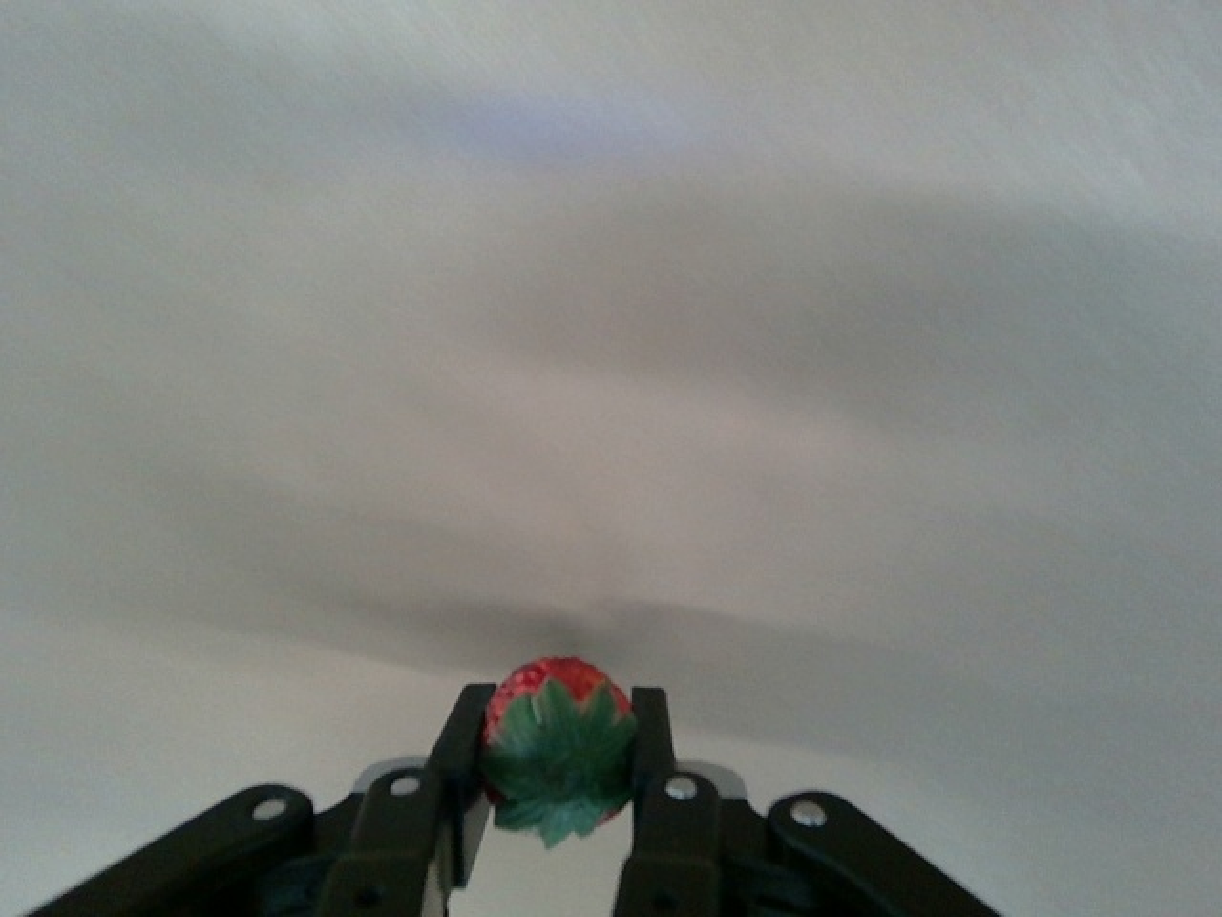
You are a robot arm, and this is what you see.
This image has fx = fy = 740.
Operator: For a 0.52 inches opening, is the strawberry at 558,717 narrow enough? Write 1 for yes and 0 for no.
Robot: 0
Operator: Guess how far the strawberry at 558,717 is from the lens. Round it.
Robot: 5 inches
